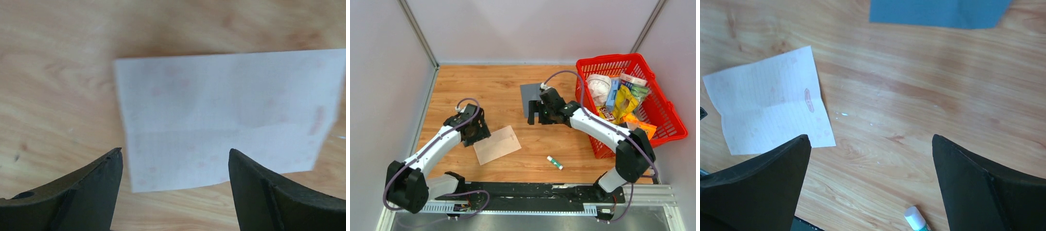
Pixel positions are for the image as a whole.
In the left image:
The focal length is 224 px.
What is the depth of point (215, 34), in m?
0.179
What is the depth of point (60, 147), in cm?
20.8
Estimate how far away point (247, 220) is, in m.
0.109
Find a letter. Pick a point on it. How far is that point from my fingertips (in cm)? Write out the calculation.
Where the fingertips would meet: at (174, 151), depth ~ 14.9 cm
Letter: at (227, 108), depth ~ 21.1 cm
Forward = object depth - fingertip depth = 21.1 - 14.9 = 6.2 cm
Right of the fingertips ~ 5.0 cm
Down from the fingertips ~ -3.4 cm
Straight-line distance = sqrt(forward**2 + right**2 + down**2) = sqrt(6.2**2 + 5.0**2 + (-3.4)**2) = 8.7 cm
